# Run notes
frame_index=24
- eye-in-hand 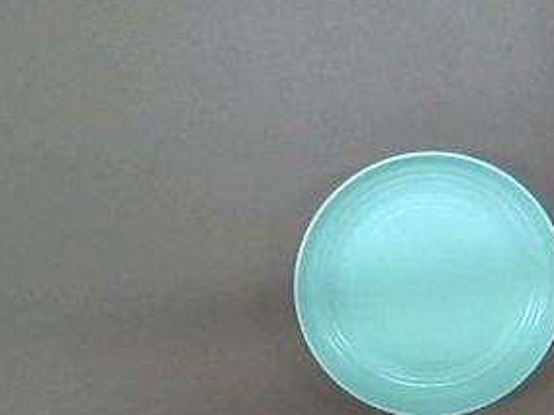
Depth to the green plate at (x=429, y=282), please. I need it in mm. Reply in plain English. The camera is separated from the green plate at (x=429, y=282) by 561 mm.
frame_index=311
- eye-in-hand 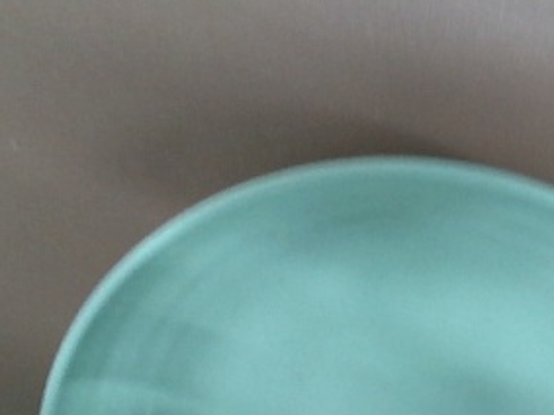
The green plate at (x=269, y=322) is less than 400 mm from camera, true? Yes.
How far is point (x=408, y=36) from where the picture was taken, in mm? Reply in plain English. The estimated depth of point (x=408, y=36) from the camera is 185 mm.
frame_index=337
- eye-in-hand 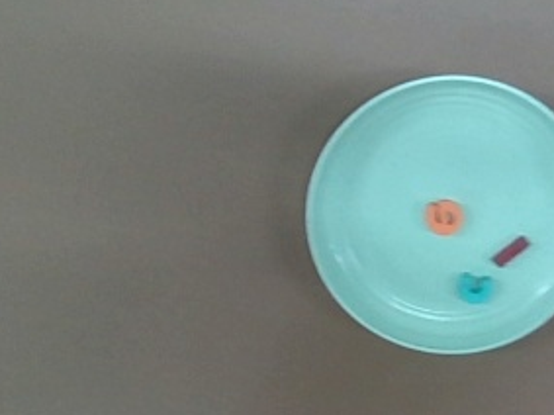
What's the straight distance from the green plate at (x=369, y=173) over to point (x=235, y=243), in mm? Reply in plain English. The distance of the green plate at (x=369, y=173) from point (x=235, y=243) is about 113 mm.
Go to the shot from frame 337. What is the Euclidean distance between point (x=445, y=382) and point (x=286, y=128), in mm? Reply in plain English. Going straight from point (x=445, y=382) to point (x=286, y=128) covers 228 mm.
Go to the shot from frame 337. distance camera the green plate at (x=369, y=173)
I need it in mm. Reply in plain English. The scene depth at the green plate at (x=369, y=173) is 533 mm.
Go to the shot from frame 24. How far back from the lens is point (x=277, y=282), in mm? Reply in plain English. The depth of point (x=277, y=282) is 579 mm.
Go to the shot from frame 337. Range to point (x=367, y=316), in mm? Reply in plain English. The estimated depth of point (x=367, y=316) from the camera is 546 mm.
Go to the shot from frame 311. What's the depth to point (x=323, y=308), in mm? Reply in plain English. The distance from the camera to point (x=323, y=308) comes out to 204 mm.
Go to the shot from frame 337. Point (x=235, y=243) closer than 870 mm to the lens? Yes.
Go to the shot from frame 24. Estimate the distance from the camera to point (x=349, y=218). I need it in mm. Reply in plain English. By my estimate, point (x=349, y=218) is 559 mm from the camera.
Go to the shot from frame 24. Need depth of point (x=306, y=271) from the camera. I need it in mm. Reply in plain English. The camera is separated from point (x=306, y=271) by 556 mm.
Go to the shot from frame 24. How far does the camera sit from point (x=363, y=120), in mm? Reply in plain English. The scene depth at point (x=363, y=120) is 558 mm.
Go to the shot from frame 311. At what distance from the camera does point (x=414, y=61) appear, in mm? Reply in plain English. The camera sees point (x=414, y=61) at a depth of 186 mm.
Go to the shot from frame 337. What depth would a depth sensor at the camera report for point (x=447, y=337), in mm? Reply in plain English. Point (x=447, y=337) sits 542 mm from the camera.
